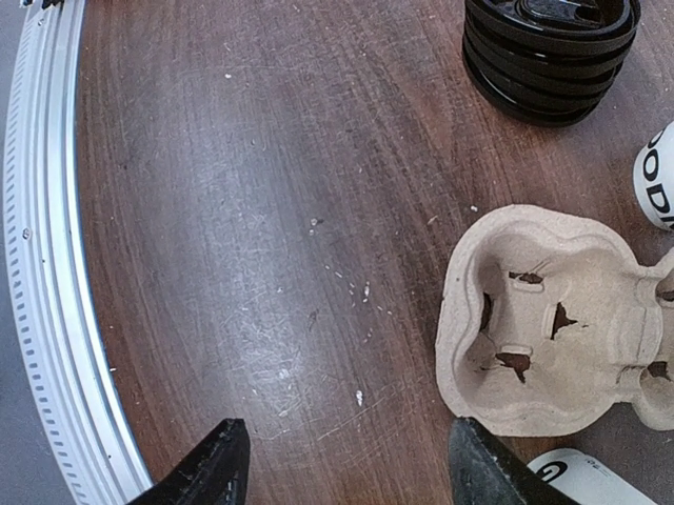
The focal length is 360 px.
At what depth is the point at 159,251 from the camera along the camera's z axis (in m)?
0.217

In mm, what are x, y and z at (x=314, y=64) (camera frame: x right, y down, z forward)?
(-18, -119, 208)

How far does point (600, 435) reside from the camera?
16.7 cm

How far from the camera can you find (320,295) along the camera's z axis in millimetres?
199

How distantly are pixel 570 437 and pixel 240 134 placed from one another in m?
0.284

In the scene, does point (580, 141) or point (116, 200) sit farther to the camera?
point (116, 200)

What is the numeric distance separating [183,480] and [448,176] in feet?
0.607

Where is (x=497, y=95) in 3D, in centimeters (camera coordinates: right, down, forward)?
(8.1, -8.1, 16.3)

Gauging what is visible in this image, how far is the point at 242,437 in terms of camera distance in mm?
97

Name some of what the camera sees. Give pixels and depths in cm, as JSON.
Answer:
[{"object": "table", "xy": [263, 210], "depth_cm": 20.7}]

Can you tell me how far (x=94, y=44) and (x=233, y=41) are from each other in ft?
0.553

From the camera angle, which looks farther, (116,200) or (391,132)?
(116,200)

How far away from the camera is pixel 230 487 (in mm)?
80

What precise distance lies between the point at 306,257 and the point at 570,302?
15.2 centimetres

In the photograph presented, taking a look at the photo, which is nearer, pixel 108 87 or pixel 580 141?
pixel 580 141

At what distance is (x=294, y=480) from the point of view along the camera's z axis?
195 mm

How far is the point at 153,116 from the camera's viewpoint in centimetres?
22.5

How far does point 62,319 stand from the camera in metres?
0.230
